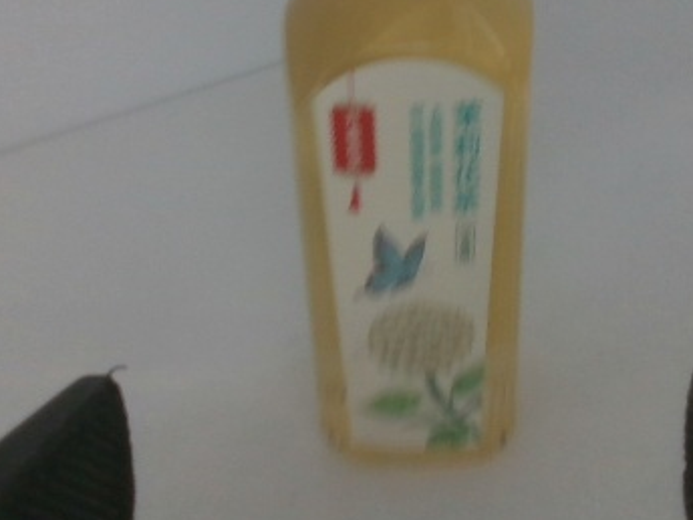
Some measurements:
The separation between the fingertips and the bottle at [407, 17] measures 109 mm.
